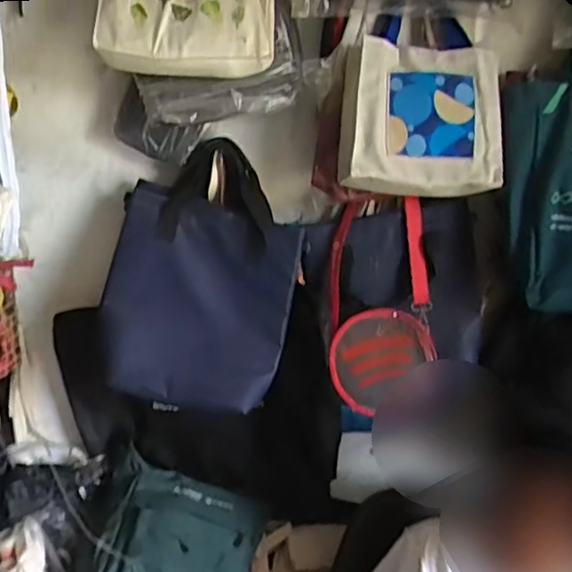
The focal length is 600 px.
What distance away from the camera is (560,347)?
3.879ft

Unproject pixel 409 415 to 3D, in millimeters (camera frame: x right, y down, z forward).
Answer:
(244, 256, 1191)

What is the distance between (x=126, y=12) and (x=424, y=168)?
55.0cm

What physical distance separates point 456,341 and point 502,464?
252 millimetres

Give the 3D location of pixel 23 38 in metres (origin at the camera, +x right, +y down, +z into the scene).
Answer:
(-0.465, -0.438, 1.062)

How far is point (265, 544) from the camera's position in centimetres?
142.3

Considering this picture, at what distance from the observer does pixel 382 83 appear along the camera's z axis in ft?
3.346

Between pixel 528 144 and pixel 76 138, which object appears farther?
pixel 76 138

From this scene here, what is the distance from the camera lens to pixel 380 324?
1.165 metres

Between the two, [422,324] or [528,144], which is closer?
[528,144]

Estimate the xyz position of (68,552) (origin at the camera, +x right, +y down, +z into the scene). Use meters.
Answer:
(-0.444, 0.545, 1.227)

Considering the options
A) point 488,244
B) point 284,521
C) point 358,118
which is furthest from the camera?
point 284,521

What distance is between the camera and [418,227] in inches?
45.28

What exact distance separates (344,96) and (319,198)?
0.642ft

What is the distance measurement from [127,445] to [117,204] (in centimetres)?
53.2

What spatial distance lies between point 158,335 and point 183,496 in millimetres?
397

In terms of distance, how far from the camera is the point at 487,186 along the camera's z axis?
103.1 centimetres

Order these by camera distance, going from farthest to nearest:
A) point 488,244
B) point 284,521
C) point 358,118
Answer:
1. point 284,521
2. point 488,244
3. point 358,118

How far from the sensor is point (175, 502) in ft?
4.175

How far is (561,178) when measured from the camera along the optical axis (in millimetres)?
1038

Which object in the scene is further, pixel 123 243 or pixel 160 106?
pixel 123 243

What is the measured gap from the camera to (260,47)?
99.9cm

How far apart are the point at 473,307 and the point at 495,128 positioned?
355 millimetres
